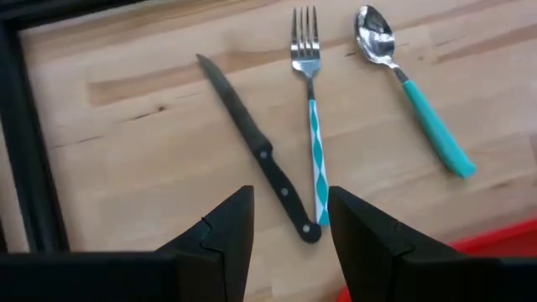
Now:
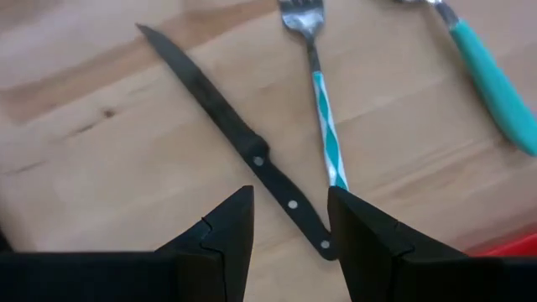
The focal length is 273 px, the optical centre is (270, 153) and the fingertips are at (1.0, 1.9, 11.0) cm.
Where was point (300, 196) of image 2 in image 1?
[290, 186]
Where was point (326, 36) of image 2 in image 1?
[321, 78]
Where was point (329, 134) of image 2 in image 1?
[316, 144]
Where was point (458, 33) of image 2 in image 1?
[408, 89]
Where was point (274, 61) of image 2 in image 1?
[283, 89]
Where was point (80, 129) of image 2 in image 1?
[137, 116]
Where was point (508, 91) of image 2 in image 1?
[443, 131]
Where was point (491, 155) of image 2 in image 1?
[435, 177]
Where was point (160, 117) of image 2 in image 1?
[198, 115]
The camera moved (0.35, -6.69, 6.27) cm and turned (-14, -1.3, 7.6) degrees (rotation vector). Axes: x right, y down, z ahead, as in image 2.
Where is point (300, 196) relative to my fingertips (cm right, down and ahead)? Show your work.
Same point in image 1: (290, 186)
Lens distortion: small
With the camera's turn undone = (290, 186) rotated by (14, 1.3, -7.6) degrees = (296, 116)
Disparity in y = 116 - 196 = -80 px
Pixels from centre = 116 - 153 = -37 px
Depth = (focal length * move down - pixels from centre * move ahead) / disparity = (273 * (-6.69) - (-37) * 6.27) / (-80) = (-1826.37 - (-231.99)) / (-80) = -1594.38 / (-80) = 19.9 cm
Right of the camera = (x - centre x) * depth / focal length = (300 - 270) * 19.9 / 273 = 2.2 cm
Down from the camera = (y - centre y) * depth / focal length = (196 - 153) * 19.9 / 273 = 3.1 cm
Offset = (right, down, depth) - fingertips = (2.2, 3.1, 19.9) - (1.0, 1.9, 11.0) = (1.2, 1.2, 8.9) cm
Would the fingertips close on that exact spot? no
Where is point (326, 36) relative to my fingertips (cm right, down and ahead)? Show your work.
Same point in image 1: (321, 78)
Lens distortion: small
With the camera's turn undone = (321, 78) rotated by (14, 1.3, -7.6) degrees = (317, -9)
Disparity in y = -9 - 36 = -45 px
Pixels from centre = -9 - 153 = -162 px
Depth = (focal length * move down - pixels from centre * move ahead) / disparity = (273 * (-6.69) - (-162) * 6.27) / (-45) = (-1826.37 - (-1015.74)) / (-45) = -810.63 / (-45) = 18.0 cm
Right of the camera = (x - centre x) * depth / focal length = (326 - 270) * 18.0 / 273 = 3.7 cm
Down from the camera = (y - centre y) * depth / focal length = (36 - 153) * 18.0 / 273 = -7.7 cm
Offset = (right, down, depth) - fingertips = (3.7, -7.7, 18.0) - (1.0, 1.9, 11.0) = (2.7, -9.6, 7.0) cm
Would the fingertips close on that exact spot? no
